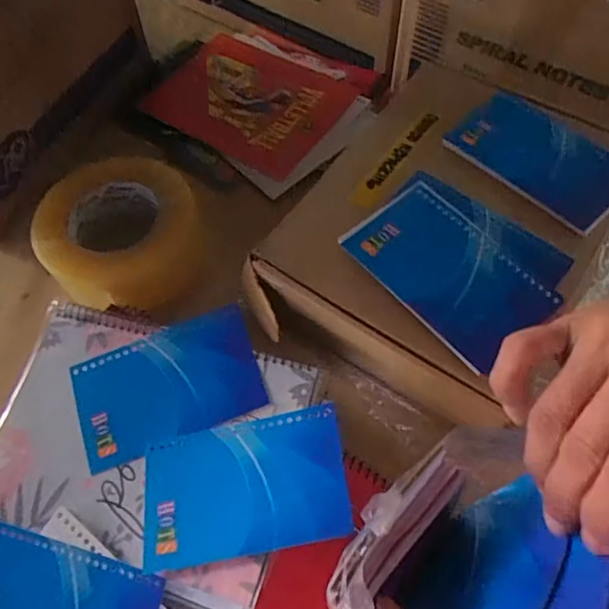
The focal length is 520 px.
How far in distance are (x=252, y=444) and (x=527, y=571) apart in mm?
176

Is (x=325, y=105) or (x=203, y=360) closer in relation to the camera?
(x=203, y=360)

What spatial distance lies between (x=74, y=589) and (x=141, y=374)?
138 mm

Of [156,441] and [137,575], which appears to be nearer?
[137,575]

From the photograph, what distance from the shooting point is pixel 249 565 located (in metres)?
0.305

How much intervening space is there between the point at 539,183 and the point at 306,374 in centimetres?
22.5

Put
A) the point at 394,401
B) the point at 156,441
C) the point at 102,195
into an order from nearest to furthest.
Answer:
the point at 156,441
the point at 394,401
the point at 102,195

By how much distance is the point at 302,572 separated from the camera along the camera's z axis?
13.25 inches

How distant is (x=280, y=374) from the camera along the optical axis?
0.359 metres

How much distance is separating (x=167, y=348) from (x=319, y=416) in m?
0.122

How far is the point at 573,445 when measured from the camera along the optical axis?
0.641 feet

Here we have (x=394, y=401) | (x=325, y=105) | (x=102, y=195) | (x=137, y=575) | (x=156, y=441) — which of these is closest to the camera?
(x=137, y=575)

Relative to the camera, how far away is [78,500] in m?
0.346

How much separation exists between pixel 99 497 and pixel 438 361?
0.240 meters

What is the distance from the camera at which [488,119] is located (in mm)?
424

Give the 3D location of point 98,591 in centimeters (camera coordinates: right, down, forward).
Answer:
(-12.6, 17.6, 32.0)

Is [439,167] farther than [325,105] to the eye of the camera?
No

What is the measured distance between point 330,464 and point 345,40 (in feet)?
1.882

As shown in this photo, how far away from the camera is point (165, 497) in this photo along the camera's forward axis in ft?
1.097

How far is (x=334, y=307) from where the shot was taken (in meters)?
0.358

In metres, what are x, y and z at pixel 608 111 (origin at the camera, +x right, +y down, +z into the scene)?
(0.304, -0.193, 0.523)

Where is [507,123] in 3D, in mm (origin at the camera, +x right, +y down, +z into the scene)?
(163, -146, 420)

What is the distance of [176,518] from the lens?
12.83 inches
